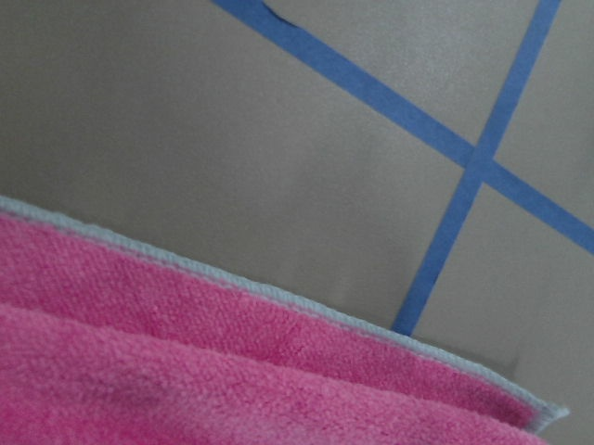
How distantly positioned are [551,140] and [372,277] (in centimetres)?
10.2

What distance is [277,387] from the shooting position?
143mm

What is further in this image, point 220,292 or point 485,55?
point 485,55

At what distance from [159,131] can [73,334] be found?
6.7 centimetres

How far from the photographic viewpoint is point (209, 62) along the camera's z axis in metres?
0.143

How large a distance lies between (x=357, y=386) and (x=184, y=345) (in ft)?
0.213

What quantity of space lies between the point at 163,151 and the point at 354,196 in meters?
0.069

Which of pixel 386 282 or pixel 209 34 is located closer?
pixel 209 34

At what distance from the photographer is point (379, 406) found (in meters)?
0.155

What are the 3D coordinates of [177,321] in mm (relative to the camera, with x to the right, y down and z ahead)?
(-39, 32, 142)

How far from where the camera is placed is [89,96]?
5.23 inches

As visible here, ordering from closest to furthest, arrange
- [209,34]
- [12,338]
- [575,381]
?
1. [12,338]
2. [209,34]
3. [575,381]

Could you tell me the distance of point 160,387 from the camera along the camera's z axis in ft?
0.432

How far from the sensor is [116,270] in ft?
0.444

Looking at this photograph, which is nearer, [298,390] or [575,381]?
[298,390]

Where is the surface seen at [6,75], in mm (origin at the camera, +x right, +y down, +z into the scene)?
(-85, -44, 126)

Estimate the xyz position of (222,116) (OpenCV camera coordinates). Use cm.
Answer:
(-2.5, -3.6, 14.5)

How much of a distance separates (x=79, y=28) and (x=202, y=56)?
3.7 centimetres

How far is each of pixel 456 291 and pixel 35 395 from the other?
6.03 inches

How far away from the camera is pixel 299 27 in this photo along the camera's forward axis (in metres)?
0.151

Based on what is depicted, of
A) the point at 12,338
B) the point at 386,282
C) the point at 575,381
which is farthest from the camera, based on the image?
the point at 575,381

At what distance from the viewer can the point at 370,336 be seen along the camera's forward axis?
6.45 inches

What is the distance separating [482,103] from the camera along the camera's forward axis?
0.576 feet
